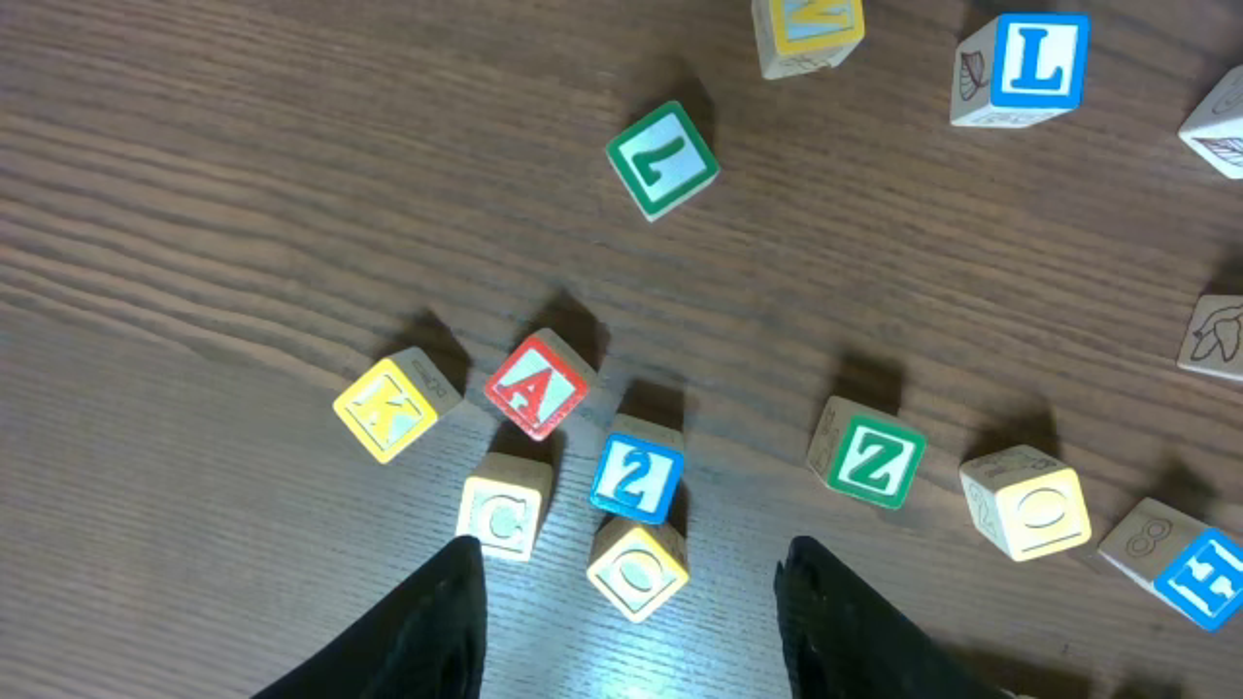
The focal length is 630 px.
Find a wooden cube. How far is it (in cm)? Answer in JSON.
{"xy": [1020, 486], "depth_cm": 22.8}
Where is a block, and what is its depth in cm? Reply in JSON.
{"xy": [403, 397], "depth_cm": 23.3}
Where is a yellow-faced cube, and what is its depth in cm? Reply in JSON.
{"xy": [636, 569], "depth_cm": 23.9}
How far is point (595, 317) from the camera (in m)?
0.26
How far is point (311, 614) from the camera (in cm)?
28.1
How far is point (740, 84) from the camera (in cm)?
24.2
